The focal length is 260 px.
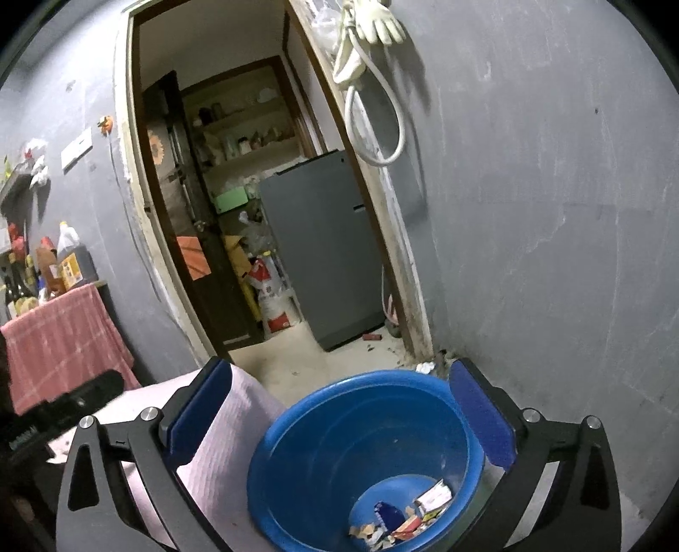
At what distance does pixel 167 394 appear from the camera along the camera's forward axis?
0.300m

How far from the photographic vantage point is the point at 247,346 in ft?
5.290

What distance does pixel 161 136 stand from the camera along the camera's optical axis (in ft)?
3.962

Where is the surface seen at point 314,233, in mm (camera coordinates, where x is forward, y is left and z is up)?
(1096, 95, 210)

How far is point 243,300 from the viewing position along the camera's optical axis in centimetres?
155.6

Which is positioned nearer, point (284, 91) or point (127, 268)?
point (127, 268)

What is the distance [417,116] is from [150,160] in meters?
0.868

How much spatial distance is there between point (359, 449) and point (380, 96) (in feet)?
3.001

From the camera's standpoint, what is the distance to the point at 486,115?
372 mm

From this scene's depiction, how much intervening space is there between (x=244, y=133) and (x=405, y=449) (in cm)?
216.4

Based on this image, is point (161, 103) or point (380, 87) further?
point (161, 103)

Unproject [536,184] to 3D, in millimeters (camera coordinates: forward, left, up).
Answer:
(341, -359, 177)

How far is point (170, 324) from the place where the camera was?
0.695 m

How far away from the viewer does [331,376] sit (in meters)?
1.063

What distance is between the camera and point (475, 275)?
0.642 m

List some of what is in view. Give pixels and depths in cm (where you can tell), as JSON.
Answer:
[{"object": "blue bucket", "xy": [322, 429], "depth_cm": 34.7}, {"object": "grey wall", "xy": [530, 212], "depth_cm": 38.4}, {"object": "grey appliance", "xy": [322, 251], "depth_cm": 112.0}, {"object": "trash", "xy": [407, 518]}]

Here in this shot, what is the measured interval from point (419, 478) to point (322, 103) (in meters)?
1.776

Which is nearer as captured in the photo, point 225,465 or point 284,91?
point 225,465
